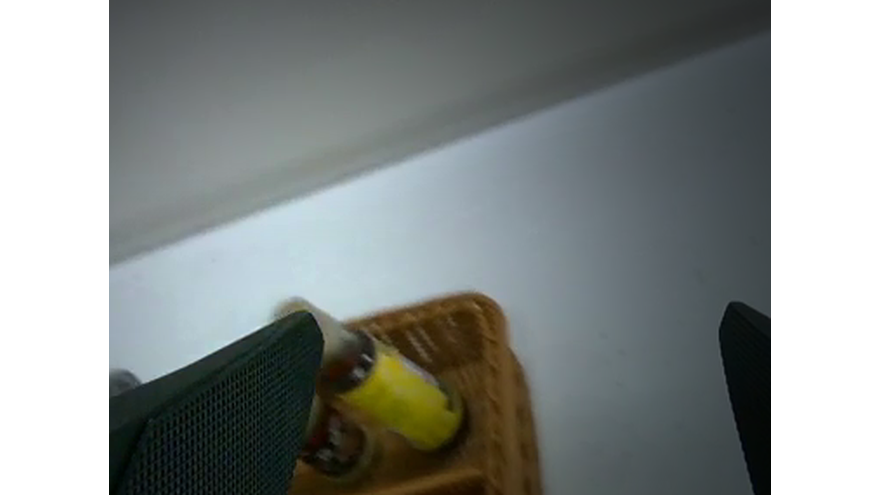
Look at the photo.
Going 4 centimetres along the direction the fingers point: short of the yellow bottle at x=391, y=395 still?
yes

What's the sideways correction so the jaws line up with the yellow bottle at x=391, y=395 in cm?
My estimate is 7.7 centimetres left.

